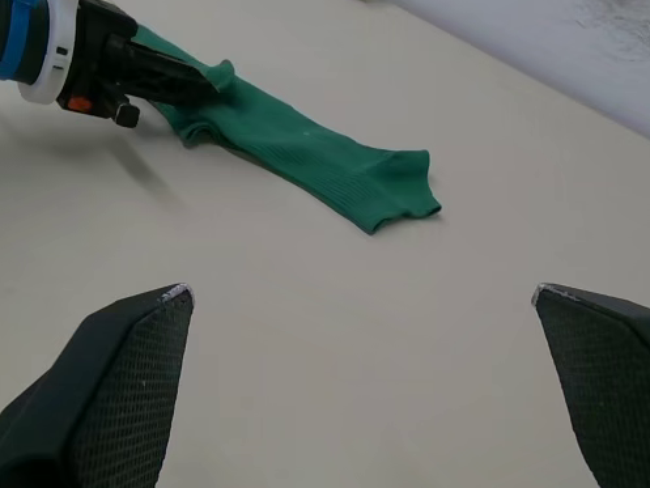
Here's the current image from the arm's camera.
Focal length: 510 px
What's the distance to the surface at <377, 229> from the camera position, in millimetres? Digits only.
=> 363
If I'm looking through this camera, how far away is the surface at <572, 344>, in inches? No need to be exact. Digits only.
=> 4
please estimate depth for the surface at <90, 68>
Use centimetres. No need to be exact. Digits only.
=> 31
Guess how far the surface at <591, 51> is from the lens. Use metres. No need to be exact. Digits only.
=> 0.70
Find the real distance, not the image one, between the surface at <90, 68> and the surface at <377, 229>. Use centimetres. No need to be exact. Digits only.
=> 21
